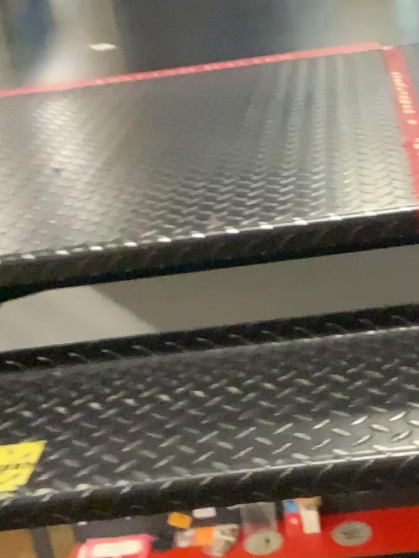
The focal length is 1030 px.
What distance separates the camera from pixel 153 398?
128 cm

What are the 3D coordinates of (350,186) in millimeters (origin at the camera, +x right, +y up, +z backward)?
(197, 129, -1416)

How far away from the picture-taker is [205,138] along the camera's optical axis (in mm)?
1784

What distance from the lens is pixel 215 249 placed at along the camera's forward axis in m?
1.33

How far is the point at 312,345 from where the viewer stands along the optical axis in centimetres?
134

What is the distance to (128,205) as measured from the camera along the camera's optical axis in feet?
4.86

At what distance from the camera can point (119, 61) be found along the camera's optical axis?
2.66m

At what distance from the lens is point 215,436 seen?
118 cm

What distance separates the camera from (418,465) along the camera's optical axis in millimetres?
1087

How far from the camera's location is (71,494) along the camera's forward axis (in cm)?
113

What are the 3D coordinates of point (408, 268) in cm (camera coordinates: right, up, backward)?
(45, 2, -227)

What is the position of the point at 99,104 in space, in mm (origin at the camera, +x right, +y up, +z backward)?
(-230, 369, -2185)
